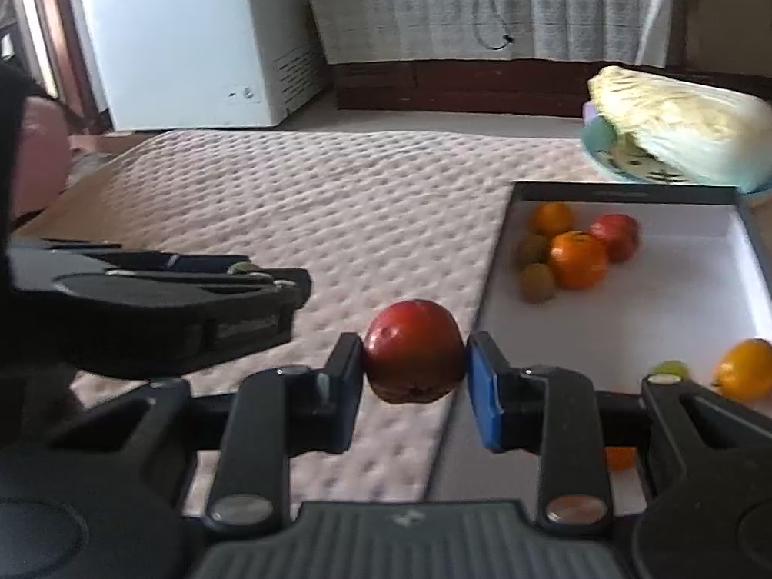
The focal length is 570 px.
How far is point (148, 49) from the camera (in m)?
1.970
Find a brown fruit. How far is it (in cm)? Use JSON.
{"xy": [537, 279], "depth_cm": 35.7}
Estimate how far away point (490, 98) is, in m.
1.891
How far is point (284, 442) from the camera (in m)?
0.071
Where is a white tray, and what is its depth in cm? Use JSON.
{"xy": [699, 286], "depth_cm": 35.0}
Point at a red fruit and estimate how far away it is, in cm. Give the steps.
Pixel: (412, 342)
Edge pixels: (414, 300), (414, 402)
Apparent span = 402 − 300 = 102 px
Real span ≈ 2.7 cm
Distance from the camera = focal length × real span ÷ apparent span = 570 × 2.7 ÷ 102 = 15.1 cm
